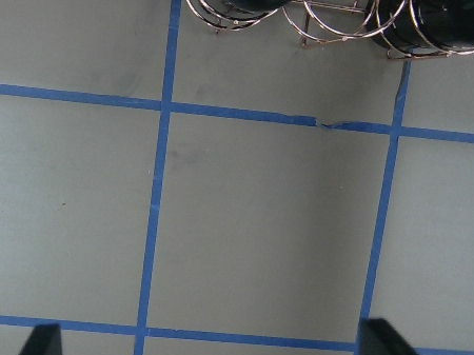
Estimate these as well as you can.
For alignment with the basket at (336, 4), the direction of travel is right.
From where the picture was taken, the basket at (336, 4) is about 478 mm away.
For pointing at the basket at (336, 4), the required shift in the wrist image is up.
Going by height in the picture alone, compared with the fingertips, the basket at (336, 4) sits higher.
